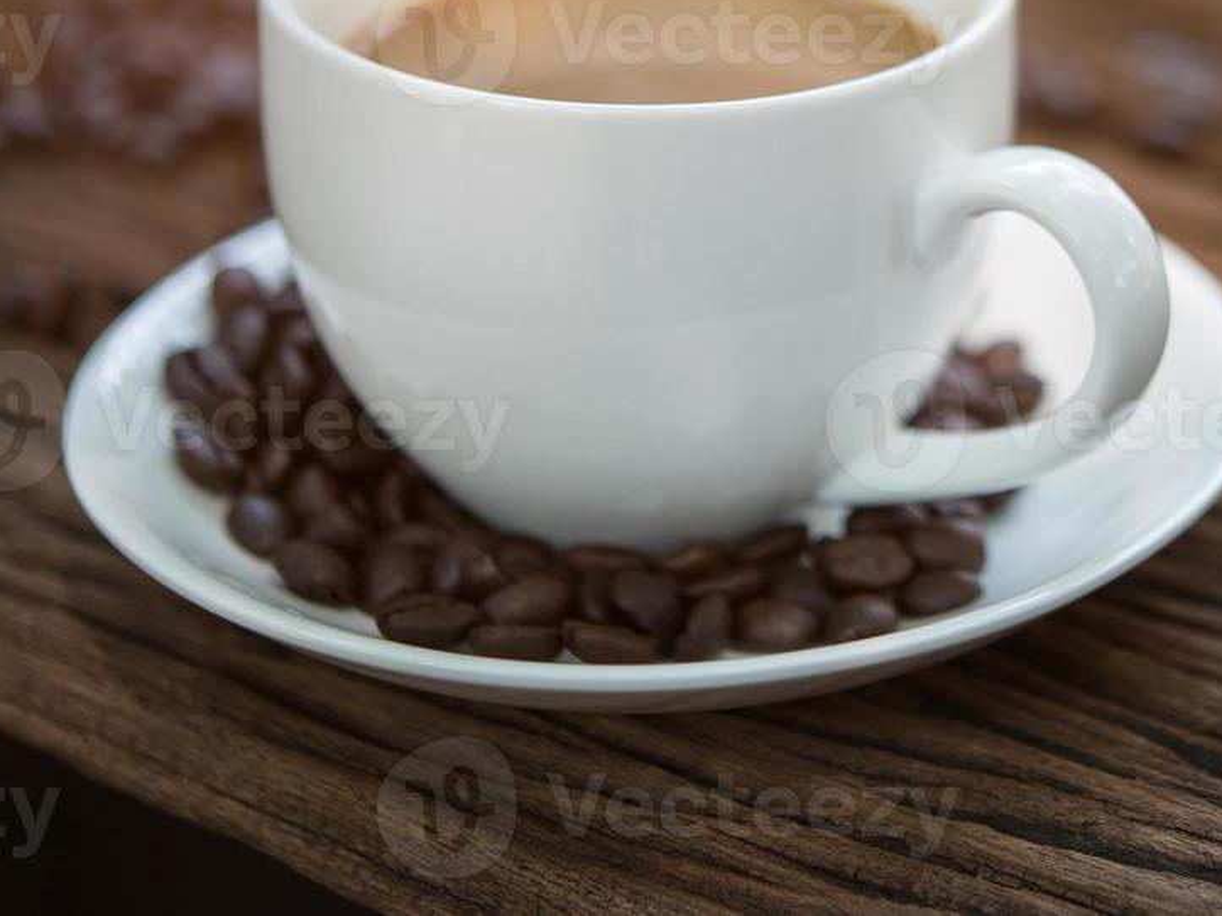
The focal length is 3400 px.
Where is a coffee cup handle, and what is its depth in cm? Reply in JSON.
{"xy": [1111, 348], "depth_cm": 39.1}
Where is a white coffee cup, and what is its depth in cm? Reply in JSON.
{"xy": [670, 222], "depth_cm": 38.5}
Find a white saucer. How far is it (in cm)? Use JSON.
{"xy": [1018, 546], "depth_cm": 41.6}
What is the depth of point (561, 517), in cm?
40.9
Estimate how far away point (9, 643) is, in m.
0.40
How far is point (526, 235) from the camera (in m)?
0.39
